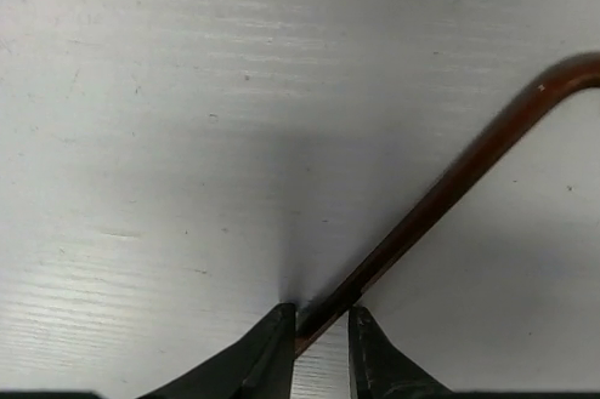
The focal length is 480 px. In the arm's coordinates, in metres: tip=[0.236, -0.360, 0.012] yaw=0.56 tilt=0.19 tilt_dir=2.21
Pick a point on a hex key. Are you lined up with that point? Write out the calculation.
Hex key: at (593, 69)
Where the gripper would land: (319, 316)
Offset right in the image ~ 0.056 m
Offset up in the image ~ 0.078 m
Image right, in the arm's axes = (cos(yaw), sin(yaw)) = (cos(0.56), sin(0.56)) = (0.847, 0.531)
Image up, in the arm's axes = (-sin(yaw), cos(yaw)) = (-0.531, 0.847)
Move = offset right * image right + offset up * image up = 0.056 * (0.847, 0.531) + 0.078 * (-0.531, 0.847) = (0.006, 0.096) m
New position = tip + move = (0.236, -0.360) + (0.006, 0.096) = (0.242, -0.264) m
Distance to move = sqrt(0.006**2 + 0.096**2) = 0.096 m
Lined up (within 0.02 m)? 0.096 >= 0.02, so no
